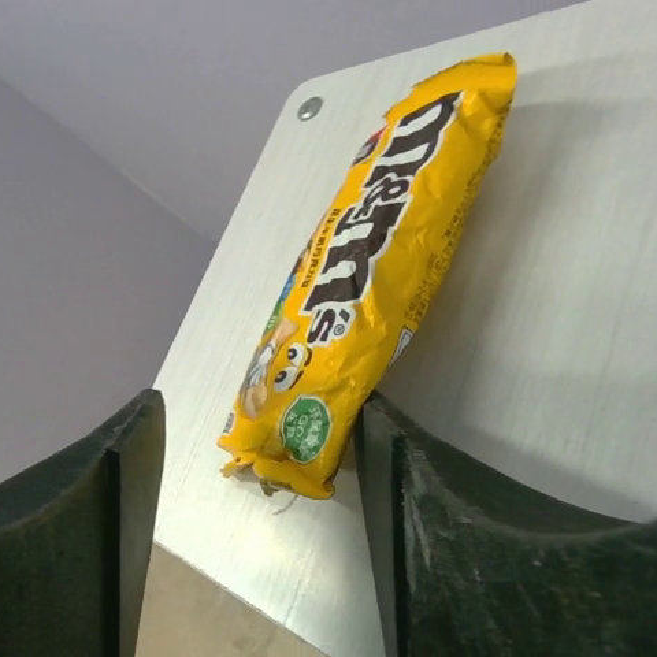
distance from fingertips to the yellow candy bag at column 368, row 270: 1.7 inches
